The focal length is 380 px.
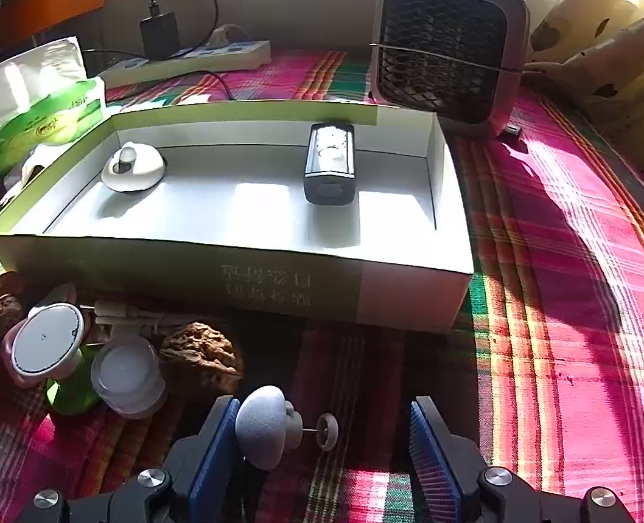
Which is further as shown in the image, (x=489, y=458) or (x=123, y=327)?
(x=123, y=327)

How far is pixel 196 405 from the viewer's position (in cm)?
12.3

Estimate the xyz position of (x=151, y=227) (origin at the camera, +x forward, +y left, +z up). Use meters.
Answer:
(0.194, 0.094, 0.021)

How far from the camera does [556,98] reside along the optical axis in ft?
1.395

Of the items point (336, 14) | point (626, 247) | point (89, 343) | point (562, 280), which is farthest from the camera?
point (336, 14)

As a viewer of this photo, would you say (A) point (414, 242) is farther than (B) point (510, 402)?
Yes

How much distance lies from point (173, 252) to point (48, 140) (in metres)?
0.281

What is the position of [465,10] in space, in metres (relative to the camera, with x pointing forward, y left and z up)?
(0.205, -0.098, 0.180)

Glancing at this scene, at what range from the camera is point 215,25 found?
0.541 meters

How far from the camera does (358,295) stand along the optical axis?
0.132 metres

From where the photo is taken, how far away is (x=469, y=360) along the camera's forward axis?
13.6cm

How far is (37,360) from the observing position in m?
0.099

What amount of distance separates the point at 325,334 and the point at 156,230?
113 mm

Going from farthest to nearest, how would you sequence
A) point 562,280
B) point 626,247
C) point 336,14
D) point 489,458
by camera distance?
point 336,14
point 626,247
point 562,280
point 489,458

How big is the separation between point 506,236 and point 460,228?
0.243 ft

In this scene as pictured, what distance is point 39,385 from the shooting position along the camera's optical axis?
0.408 feet

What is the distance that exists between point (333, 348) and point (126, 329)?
0.085 m

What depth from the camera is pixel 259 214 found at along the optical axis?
19.8cm

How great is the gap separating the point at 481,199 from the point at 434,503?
0.599ft

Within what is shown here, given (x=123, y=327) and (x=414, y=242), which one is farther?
(x=414, y=242)

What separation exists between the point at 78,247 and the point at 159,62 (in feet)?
1.350

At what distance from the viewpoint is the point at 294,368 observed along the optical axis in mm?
135

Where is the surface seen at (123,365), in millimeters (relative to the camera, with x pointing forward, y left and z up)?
(116, 70, -35)
